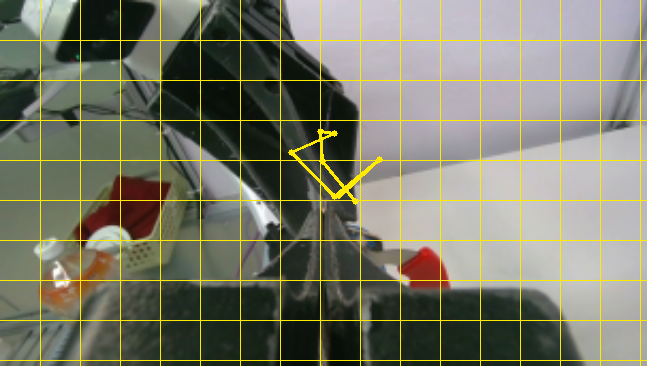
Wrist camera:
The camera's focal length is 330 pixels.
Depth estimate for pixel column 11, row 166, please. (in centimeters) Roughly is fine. About 82cm.
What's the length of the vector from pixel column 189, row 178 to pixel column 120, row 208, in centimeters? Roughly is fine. About 18cm.
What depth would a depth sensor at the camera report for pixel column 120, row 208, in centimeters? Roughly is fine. About 76cm.
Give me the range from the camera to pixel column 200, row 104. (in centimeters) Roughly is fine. About 19cm.
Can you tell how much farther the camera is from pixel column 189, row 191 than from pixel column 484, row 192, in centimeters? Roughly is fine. About 16cm.
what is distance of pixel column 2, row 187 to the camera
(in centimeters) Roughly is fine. About 86cm.
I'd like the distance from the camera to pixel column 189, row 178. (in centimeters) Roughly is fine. About 77cm.
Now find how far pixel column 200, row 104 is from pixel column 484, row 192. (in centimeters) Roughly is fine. About 62cm.
